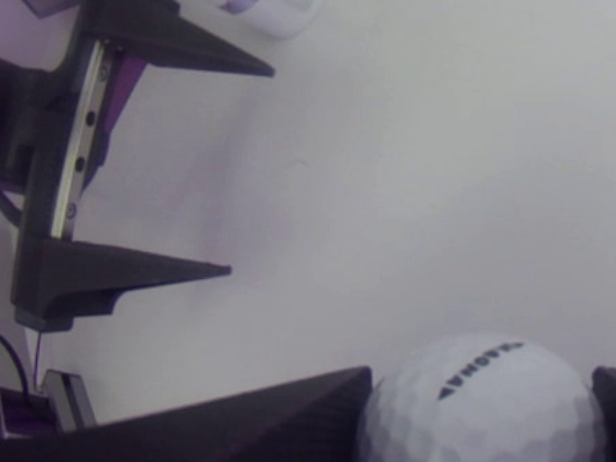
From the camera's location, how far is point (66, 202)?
25.7 centimetres

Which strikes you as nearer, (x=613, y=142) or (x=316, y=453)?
(x=316, y=453)

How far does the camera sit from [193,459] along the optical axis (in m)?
0.068

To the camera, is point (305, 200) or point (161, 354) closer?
point (305, 200)

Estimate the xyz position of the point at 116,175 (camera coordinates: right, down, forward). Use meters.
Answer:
(-0.218, -0.059, 0.683)

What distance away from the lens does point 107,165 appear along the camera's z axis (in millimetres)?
719

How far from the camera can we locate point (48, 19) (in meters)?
1.435

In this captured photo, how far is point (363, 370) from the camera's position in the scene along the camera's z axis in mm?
126

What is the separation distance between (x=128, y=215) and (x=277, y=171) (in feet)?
0.814

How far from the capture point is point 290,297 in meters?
0.380

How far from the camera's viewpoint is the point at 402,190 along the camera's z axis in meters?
0.334

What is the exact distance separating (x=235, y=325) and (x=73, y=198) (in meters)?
0.182

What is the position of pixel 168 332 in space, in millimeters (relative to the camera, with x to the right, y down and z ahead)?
(-113, 78, 488)

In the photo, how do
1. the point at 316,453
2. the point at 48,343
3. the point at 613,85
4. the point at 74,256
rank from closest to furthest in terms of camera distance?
1. the point at 316,453
2. the point at 74,256
3. the point at 613,85
4. the point at 48,343

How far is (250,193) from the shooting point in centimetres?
44.9

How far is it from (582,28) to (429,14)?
4.40 inches

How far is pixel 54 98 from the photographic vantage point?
0.810 feet

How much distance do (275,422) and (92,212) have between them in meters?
0.678

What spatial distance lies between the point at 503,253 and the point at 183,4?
0.566m

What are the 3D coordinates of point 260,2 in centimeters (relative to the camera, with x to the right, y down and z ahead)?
(-4.1, -16.3, 43.7)

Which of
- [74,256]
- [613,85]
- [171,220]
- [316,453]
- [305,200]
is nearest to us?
[316,453]

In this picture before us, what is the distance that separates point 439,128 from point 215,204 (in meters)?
0.214

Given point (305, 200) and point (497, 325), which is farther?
point (305, 200)
